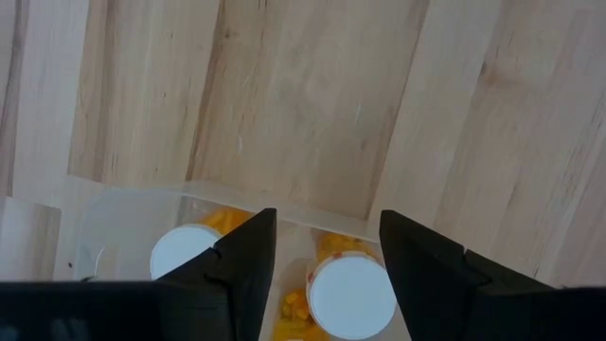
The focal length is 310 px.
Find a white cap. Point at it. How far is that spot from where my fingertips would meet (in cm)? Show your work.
Where the fingertips would meet: pixel (333, 227), depth ≈ 11.0 cm
White cap: pixel (186, 242), depth ≈ 16.0 cm
Ahead = object depth - fingertip depth = 16.0 - 11.0 = 5.0 cm
Right of the fingertips ≈ -7.2 cm
Down from the fingertips ≈ 1.7 cm
Total distance = √(ahead² + right² + down²) = √(5.0² + (-7.2)² + 1.7²) = 8.9 cm
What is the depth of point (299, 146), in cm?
22.1
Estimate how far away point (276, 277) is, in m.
0.234
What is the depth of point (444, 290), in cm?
6.7
